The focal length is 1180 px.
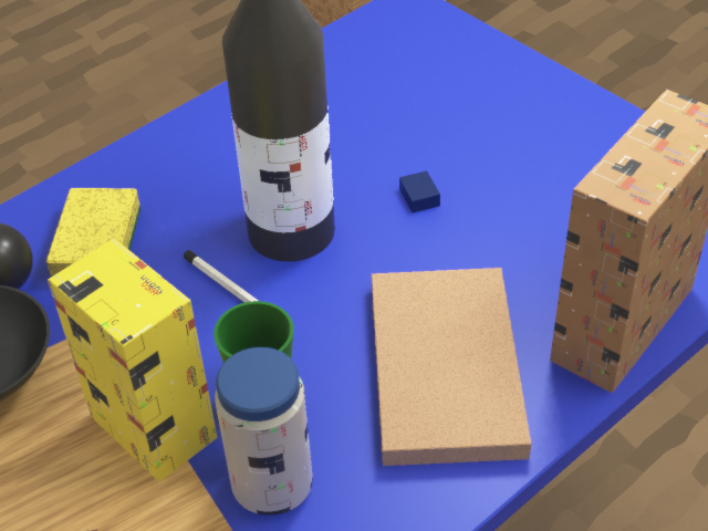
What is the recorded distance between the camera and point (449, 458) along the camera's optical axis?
3.223 ft

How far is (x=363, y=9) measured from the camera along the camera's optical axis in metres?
1.458

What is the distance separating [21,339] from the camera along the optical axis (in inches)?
42.71

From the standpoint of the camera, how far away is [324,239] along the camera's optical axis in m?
1.160

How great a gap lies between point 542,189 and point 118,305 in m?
0.511

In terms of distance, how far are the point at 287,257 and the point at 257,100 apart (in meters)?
0.192

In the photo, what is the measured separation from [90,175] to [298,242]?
10.49 inches

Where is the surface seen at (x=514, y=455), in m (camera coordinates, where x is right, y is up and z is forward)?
(0.134, -0.158, 0.982)

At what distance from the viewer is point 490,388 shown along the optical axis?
1012 mm

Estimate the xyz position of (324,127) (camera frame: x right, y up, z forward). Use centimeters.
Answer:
(-2.7, 12.5, 107.3)

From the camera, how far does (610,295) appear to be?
0.958m

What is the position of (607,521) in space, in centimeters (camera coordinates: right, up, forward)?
(42.0, -42.4, 195.6)

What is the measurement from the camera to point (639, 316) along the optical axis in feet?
3.261

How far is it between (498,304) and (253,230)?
25.0cm

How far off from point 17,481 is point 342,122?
0.538 metres

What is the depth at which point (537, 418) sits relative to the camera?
101.7 centimetres

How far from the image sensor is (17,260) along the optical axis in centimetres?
110.0

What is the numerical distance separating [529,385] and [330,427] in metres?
0.180
